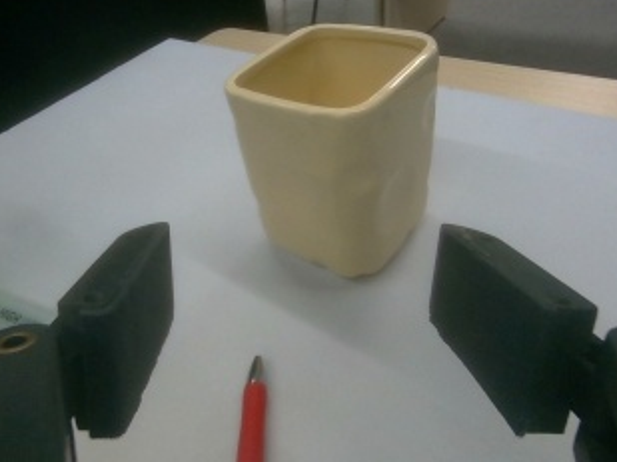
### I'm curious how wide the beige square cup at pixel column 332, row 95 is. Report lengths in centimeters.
I'd estimate 10.0 centimeters.

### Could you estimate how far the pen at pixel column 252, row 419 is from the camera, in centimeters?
The camera is 19.4 centimeters from the pen at pixel column 252, row 419.

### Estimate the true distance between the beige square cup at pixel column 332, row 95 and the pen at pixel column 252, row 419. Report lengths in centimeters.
~18.5 centimeters

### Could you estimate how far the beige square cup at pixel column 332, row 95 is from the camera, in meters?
Somewhere near 0.263 meters.

